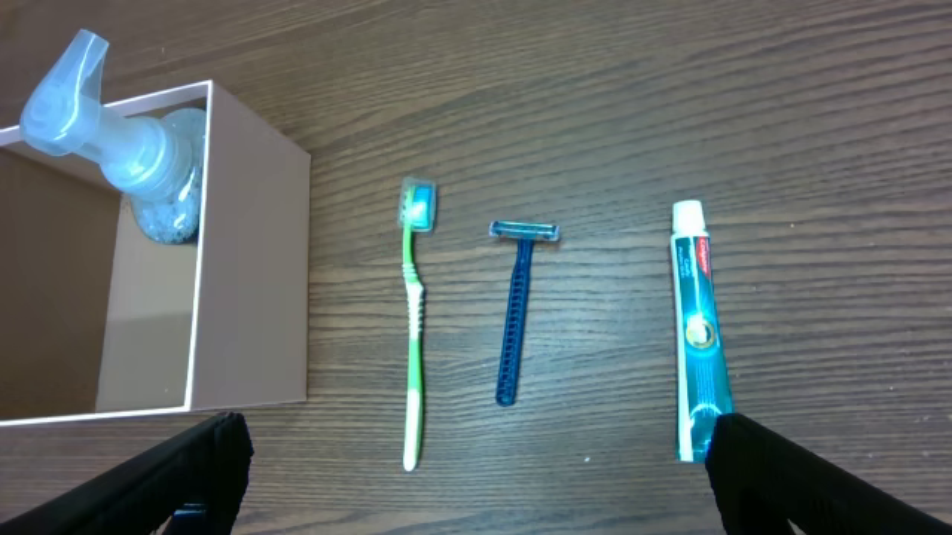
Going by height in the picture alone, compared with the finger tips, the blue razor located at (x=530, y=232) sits higher.
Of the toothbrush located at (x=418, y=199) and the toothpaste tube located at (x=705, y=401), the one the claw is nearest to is the toothpaste tube.
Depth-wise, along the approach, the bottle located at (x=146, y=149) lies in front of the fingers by 17 cm.
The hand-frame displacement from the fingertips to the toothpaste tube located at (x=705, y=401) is 13 cm right, 10 cm down and 13 cm forward.
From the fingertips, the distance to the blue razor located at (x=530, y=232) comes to 22 cm.
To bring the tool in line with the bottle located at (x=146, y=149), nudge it left.
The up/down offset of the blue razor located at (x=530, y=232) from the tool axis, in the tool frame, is 4 cm down.
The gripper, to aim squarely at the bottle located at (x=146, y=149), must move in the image up.
